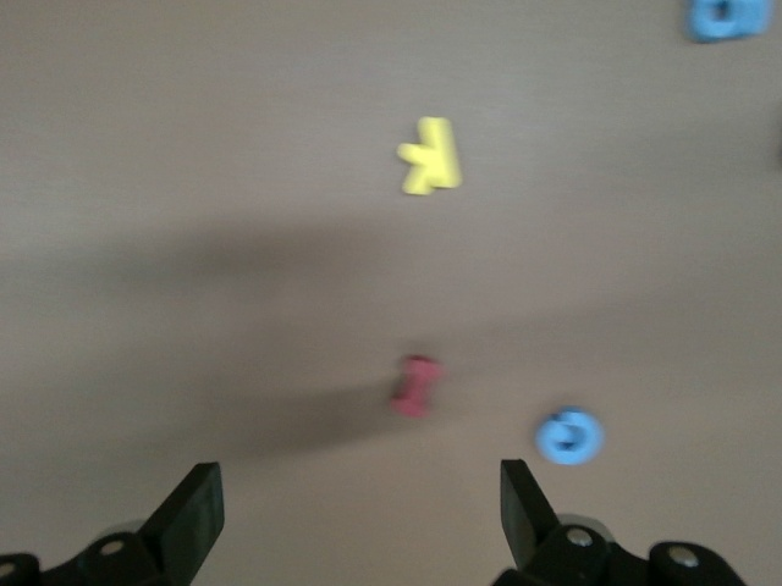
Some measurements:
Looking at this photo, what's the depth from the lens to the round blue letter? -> 10.5 inches
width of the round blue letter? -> 1.4 inches
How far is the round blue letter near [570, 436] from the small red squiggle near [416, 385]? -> 3.7 inches
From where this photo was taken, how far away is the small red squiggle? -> 10.1 inches
